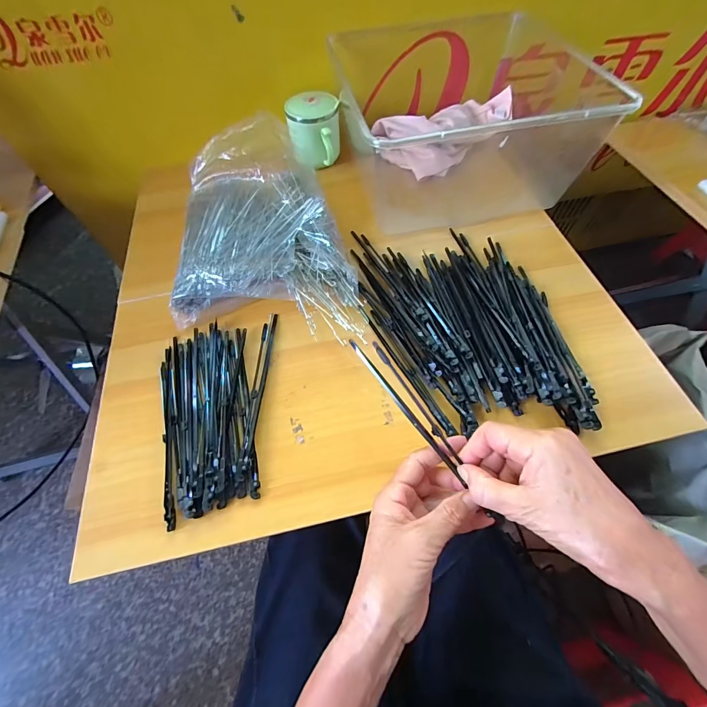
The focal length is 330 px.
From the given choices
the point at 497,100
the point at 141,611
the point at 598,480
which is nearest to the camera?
the point at 598,480

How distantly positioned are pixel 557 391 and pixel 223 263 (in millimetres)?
378

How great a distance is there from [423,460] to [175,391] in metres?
0.263

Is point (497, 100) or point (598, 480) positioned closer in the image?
point (598, 480)

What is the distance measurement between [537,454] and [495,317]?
185mm

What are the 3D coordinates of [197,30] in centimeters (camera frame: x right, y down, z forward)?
(-26.1, -54.0, 55.1)

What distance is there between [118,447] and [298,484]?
0.612ft

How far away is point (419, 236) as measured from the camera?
0.457m

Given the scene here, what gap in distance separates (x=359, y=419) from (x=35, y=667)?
2.860ft

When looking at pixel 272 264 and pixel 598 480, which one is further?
pixel 272 264

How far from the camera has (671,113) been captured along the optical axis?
0.672m

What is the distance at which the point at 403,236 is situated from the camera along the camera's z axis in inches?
17.86

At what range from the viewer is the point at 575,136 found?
17.13 inches

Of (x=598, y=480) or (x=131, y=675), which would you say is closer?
(x=598, y=480)

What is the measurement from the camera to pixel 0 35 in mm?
400

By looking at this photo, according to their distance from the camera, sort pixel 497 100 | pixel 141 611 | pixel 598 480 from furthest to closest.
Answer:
1. pixel 141 611
2. pixel 497 100
3. pixel 598 480

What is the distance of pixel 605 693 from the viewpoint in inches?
13.53

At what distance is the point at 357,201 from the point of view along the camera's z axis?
49.7 cm

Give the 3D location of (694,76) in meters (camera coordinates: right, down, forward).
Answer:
(0.638, -0.519, 0.617)

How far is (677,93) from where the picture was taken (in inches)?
25.23

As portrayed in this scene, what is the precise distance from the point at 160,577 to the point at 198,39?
1039 millimetres

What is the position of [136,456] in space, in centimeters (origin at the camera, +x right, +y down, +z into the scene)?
(-21.7, 10.3, 33.0)

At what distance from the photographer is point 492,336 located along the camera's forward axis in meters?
0.357
